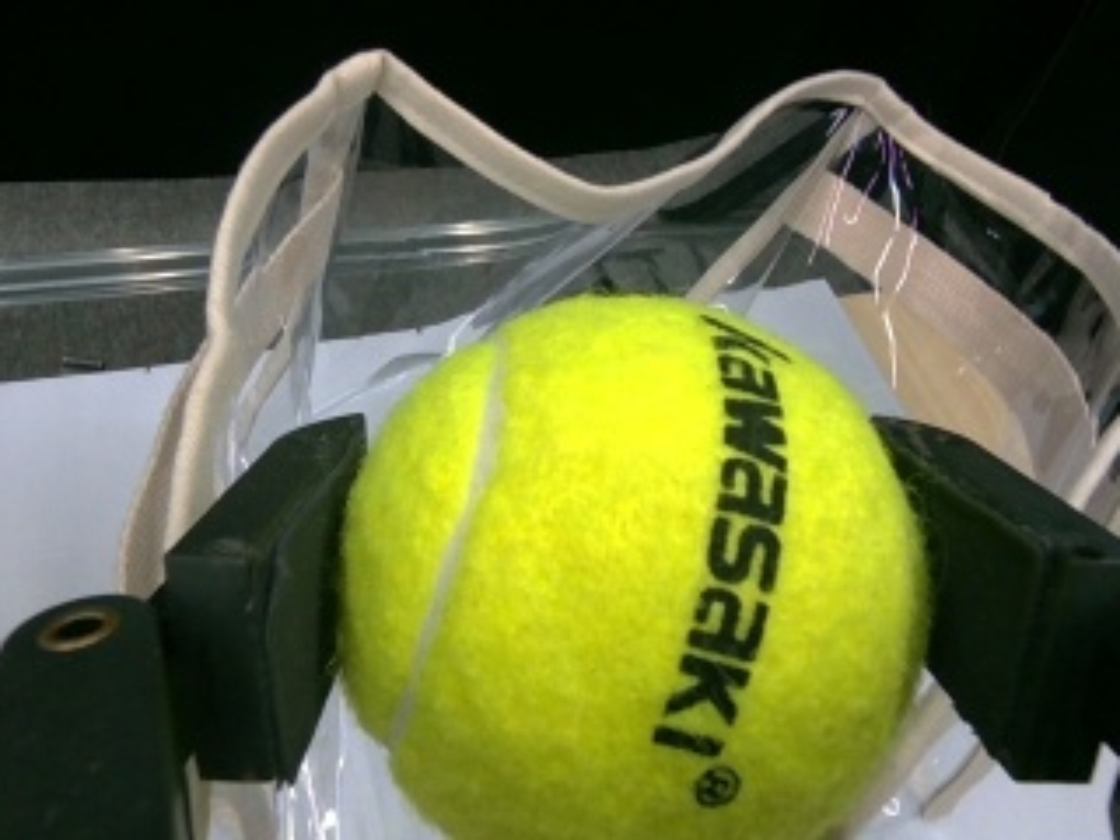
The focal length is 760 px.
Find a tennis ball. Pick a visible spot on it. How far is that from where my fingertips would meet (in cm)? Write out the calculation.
Where the fingertips would meet: at (611, 477), depth ≈ 11.2 cm
Tennis ball: at (631, 565), depth ≈ 6.5 cm
Ahead = object depth - fingertip depth = 6.5 - 11.2 = -4.7 cm
Right of the fingertips ≈ -0.2 cm
Down from the fingertips ≈ 0.4 cm
Distance = √(ahead² + right² + down²) = √((-4.7)² + (-0.2)² + 0.4²) = 4.7 cm
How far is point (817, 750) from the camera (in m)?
0.069
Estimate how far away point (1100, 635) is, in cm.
6.9
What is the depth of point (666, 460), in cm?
6.8
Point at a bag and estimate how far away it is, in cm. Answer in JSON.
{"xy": [1030, 358], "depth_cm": 26.1}
